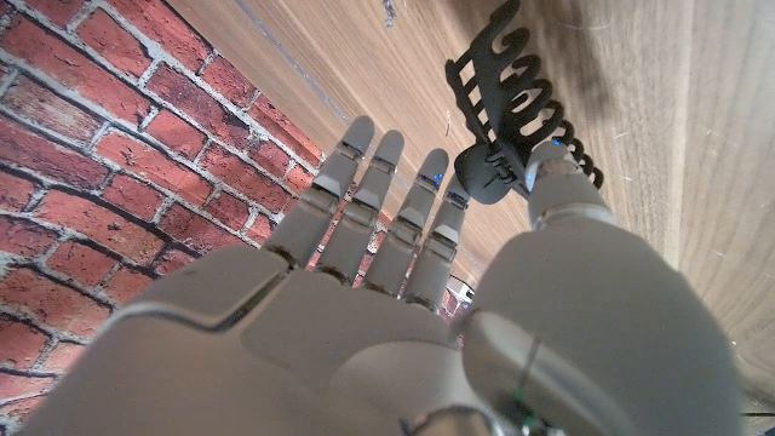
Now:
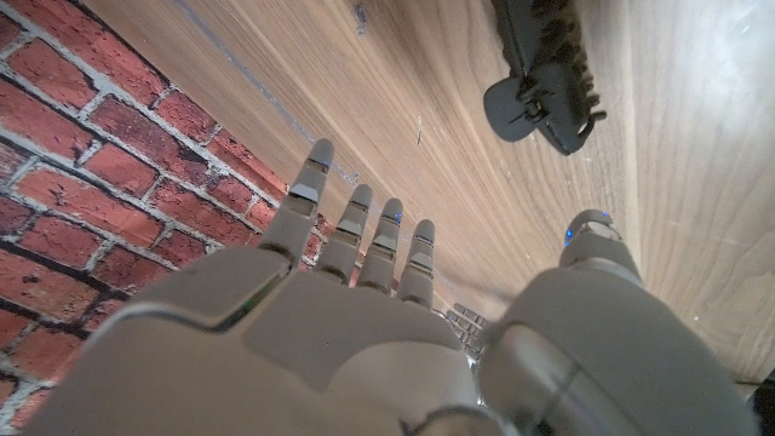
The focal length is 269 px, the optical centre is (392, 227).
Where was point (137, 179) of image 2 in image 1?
[189, 143]
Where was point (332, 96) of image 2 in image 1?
[361, 80]
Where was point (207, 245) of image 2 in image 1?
[250, 206]
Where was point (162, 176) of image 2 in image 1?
[210, 140]
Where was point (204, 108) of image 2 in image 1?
[244, 74]
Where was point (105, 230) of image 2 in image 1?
[166, 189]
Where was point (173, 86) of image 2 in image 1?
[216, 51]
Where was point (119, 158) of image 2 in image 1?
[173, 122]
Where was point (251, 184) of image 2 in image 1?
[288, 150]
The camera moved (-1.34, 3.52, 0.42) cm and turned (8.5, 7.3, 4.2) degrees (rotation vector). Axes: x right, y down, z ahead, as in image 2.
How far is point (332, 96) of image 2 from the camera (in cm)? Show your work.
In image 1: (361, 80)
Lens distortion: small, but non-square pixels can throw off triangulation
Estimated depth ≈ 29.3 cm
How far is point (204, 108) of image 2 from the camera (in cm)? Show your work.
In image 1: (244, 74)
Lens distortion: small, but non-square pixels can throw off triangulation
Estimated depth ≈ 50.4 cm
